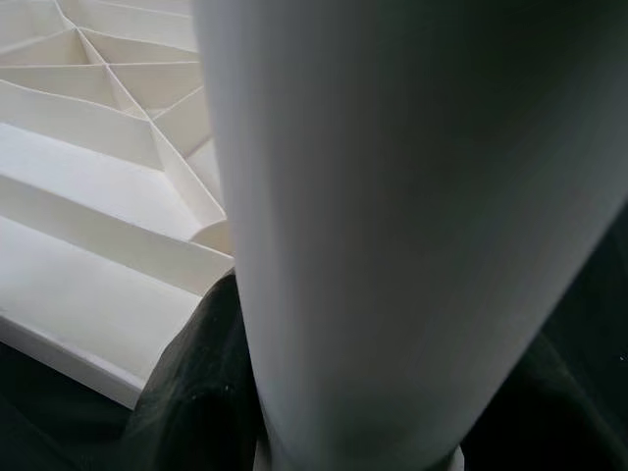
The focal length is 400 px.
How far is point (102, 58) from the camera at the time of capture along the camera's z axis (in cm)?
27.0

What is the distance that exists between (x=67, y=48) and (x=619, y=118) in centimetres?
32.3

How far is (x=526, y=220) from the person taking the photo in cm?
4.3

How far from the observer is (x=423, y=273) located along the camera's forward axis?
46mm

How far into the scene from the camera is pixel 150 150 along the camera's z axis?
20.0 cm

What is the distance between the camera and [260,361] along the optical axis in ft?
0.185

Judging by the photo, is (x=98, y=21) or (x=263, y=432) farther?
(x=98, y=21)

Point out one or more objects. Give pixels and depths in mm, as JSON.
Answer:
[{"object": "ribs", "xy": [109, 117], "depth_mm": 205}]

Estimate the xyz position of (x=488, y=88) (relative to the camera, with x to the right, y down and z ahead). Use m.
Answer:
(0.016, -0.013, 0.035)

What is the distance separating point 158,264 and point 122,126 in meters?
0.093

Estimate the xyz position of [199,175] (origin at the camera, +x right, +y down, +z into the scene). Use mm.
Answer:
(-55, -27, 191)

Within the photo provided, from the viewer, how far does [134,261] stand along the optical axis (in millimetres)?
158

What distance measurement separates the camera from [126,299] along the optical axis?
5.88 inches

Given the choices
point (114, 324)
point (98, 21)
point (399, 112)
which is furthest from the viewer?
point (98, 21)

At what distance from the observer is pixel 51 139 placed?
0.684 ft

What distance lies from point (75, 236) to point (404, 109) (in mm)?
169

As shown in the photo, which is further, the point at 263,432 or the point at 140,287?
the point at 140,287

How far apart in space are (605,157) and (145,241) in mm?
142
